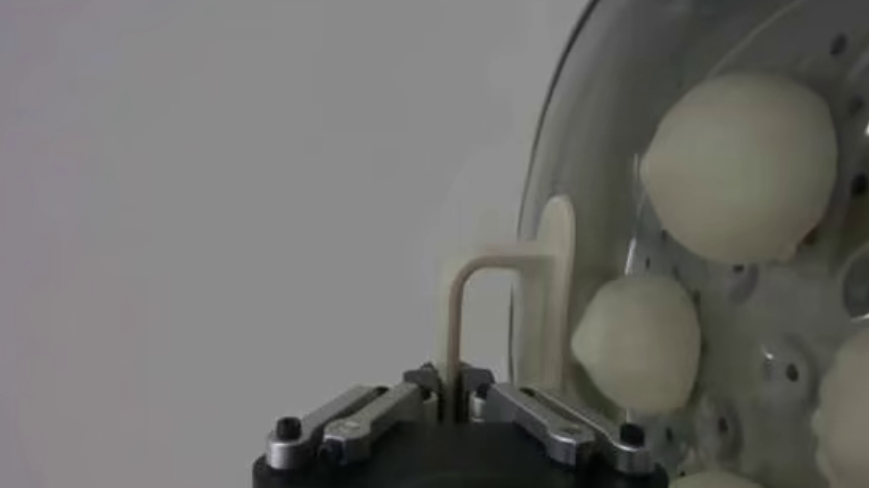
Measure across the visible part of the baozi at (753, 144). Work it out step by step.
Real size ≈ 7.5 cm
Edges: (696, 255), (788, 80)
Size in the image = √((788 − 696)² + (255 − 80)²) = 198 px
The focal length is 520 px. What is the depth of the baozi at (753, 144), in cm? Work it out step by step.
Depth = focal length × real size ÷ size in the image = 520 × 7.5 ÷ 198 = 19.7 cm
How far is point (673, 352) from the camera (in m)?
0.257
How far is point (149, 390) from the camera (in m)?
0.488
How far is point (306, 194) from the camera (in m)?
0.490
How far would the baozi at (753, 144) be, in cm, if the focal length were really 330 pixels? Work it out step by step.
Depth = focal length × real size ÷ size in the image = 330 × 7.5 ÷ 198 = 12.5 cm
